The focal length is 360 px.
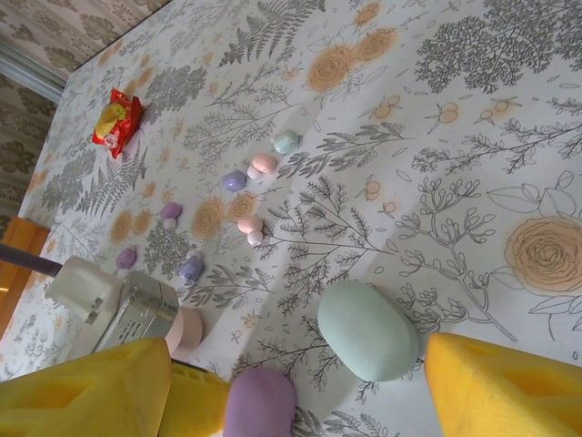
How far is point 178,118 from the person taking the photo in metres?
0.422

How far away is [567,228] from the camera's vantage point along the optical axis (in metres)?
0.175

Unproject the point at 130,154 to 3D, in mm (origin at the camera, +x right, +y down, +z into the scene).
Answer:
(-213, -83, 462)

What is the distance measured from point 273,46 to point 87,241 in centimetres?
32.8

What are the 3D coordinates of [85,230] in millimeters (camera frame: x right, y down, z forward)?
(-273, 16, 462)

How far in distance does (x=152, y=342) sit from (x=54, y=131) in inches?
29.52

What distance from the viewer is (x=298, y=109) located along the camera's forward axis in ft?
1.023

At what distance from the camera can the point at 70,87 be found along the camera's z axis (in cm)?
70.5

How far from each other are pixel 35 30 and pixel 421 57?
741 millimetres

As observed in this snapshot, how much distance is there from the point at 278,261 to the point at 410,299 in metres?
0.102

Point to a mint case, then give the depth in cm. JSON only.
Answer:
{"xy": [368, 330], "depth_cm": 18.7}

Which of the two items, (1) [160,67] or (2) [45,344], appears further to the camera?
(1) [160,67]

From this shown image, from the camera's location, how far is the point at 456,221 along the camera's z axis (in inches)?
8.10

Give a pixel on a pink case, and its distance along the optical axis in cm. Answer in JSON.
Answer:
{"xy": [186, 330], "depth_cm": 27.0}

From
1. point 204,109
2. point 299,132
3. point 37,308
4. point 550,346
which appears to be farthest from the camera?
point 37,308

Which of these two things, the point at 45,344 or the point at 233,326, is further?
the point at 45,344

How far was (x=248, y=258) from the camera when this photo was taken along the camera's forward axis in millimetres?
287

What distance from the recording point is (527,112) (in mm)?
203

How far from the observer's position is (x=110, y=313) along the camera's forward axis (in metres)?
0.148
